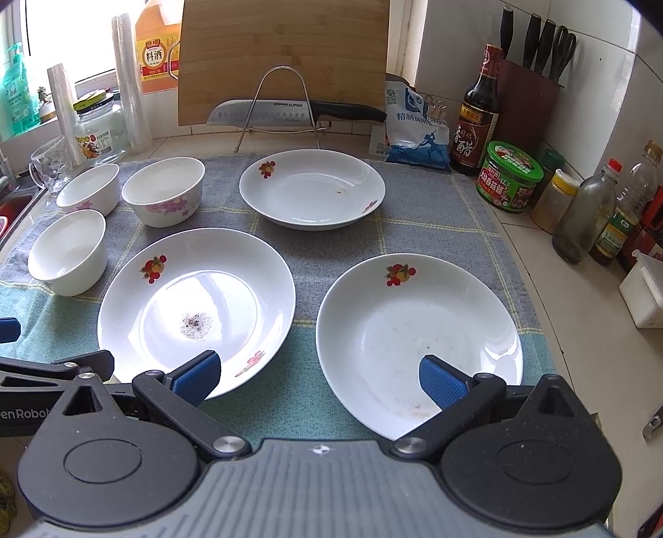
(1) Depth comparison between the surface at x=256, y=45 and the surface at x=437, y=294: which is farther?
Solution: The surface at x=256, y=45.
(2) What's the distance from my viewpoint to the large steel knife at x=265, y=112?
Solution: 450 mm.
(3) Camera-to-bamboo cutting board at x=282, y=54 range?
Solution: 404 mm.
